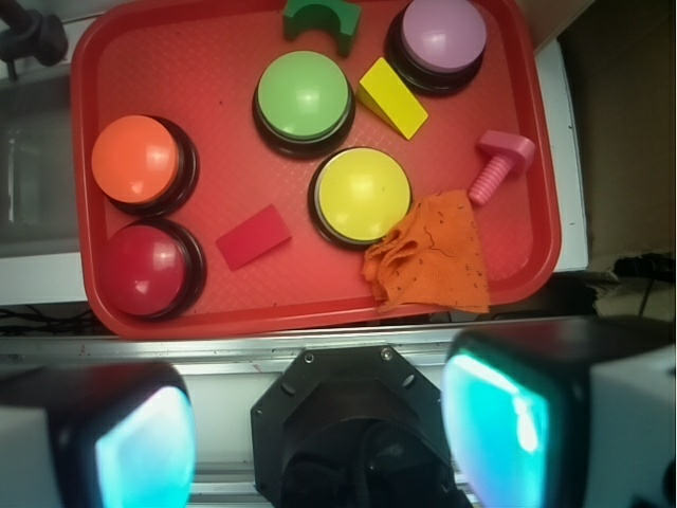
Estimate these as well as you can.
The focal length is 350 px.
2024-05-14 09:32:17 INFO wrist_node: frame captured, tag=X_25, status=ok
How far is the block seen at (254, 236) from the button seen at (146, 269), in mm? Leave out the unit.
=> 87
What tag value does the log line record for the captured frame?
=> The log line records the tag as X_25.
How far away does the block seen at (254, 236) sit from the point where this was shot, in mm? Leave out the unit.
=> 294
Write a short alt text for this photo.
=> A red tray seen from above holds colourful round buttons, toy blocks, a pink toy bolt and an orange cloth.
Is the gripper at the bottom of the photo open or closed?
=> The gripper is open, with a wide gap between its two fingers.
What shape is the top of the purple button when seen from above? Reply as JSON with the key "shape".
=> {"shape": "circle"}
